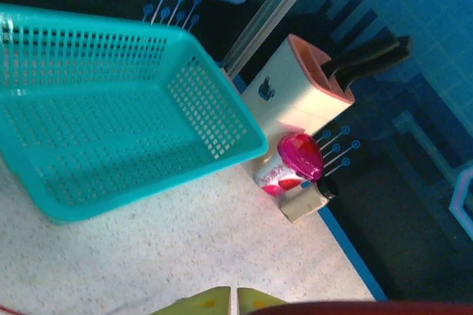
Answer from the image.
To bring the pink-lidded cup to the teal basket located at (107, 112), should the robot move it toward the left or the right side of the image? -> Left
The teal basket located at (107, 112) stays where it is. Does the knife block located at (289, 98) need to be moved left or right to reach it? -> Left
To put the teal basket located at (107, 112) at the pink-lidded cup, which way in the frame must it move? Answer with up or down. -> Down
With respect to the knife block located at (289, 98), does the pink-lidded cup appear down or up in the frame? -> Down
